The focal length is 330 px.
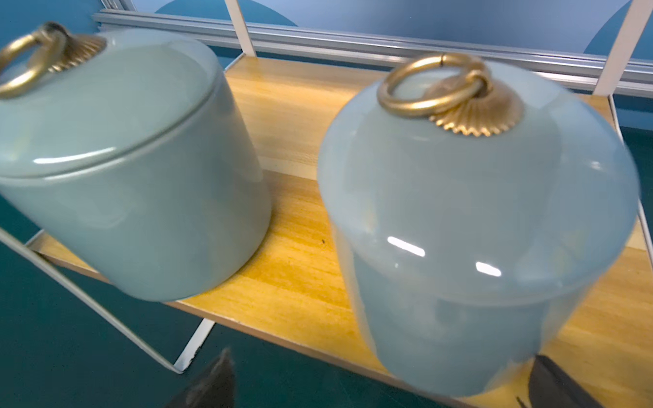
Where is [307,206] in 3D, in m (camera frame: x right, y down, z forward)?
(-0.009, 0.001, 0.179)

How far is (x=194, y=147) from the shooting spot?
0.398 feet

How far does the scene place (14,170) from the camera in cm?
10.8

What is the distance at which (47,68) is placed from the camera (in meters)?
0.11

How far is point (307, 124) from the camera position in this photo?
226 millimetres

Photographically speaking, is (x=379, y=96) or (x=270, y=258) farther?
(x=270, y=258)

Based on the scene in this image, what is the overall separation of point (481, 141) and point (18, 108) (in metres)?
0.13

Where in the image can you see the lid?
(476, 181)

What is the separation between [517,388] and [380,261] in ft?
0.27

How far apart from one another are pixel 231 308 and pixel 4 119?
0.305 feet

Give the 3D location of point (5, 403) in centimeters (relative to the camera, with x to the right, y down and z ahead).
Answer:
(-26.5, 15.6, 32.1)

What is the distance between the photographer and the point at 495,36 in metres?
0.41

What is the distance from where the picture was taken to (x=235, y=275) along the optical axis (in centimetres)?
16.0

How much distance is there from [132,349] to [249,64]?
0.26 m

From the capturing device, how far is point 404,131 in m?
0.08

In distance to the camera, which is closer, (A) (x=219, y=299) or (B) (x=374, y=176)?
(B) (x=374, y=176)

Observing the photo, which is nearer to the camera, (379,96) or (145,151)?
(379,96)

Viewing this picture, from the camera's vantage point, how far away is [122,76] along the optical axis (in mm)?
117
